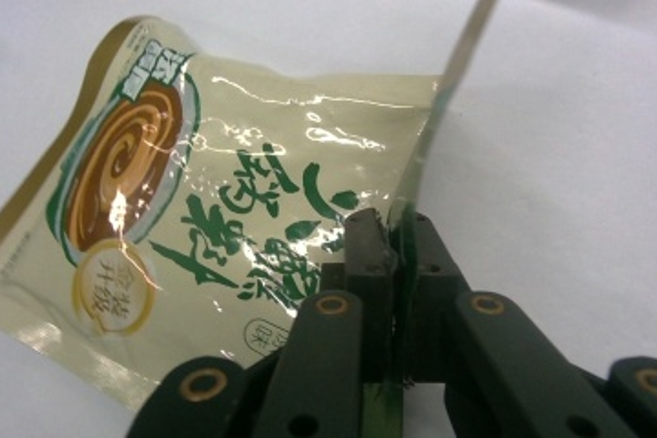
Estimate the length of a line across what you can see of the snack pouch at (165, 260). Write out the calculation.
Physical size ~ 11.3 cm
Edge pixels: (93, 383), (277, 73)
Size in the image = sqrt((277 - 93)**2 + (383 - 73)**2) = 360 px
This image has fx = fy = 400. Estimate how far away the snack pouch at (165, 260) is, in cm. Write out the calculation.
Distance = focal length * physical size / size in the image = 400 * 11.3 / 360 = 12.6 cm
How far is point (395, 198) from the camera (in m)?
0.120
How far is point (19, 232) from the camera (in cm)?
13.7
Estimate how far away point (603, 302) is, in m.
0.107
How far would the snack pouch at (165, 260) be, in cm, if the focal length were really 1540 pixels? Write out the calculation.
Distance = focal length * physical size / size in the image = 1540 * 11.3 / 360 = 48.3 cm
